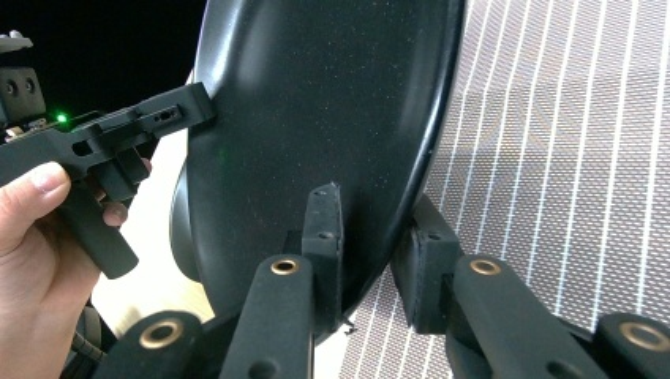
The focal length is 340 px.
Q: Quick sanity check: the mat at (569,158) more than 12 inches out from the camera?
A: nope
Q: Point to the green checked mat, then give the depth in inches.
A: This image doesn't seem to have a green checked mat in it.
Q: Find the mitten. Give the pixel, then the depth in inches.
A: No mitten in view, so I can't say.
